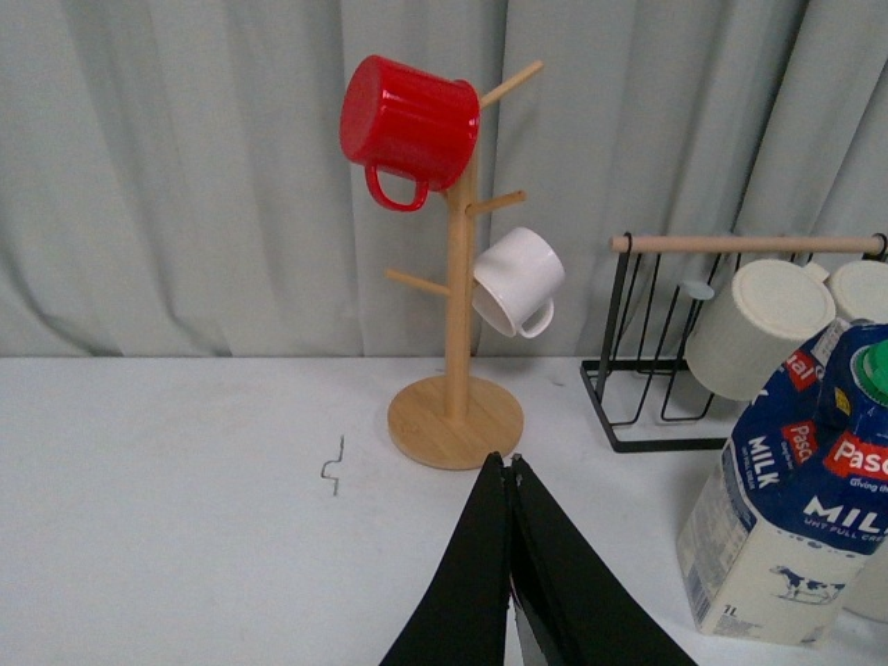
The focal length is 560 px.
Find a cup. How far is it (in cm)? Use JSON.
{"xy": [519, 271], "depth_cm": 45.3}
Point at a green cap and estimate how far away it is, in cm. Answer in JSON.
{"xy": [870, 368], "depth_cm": 24.9}
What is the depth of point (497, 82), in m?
0.454
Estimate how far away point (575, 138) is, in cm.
46.5
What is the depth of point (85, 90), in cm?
43.3
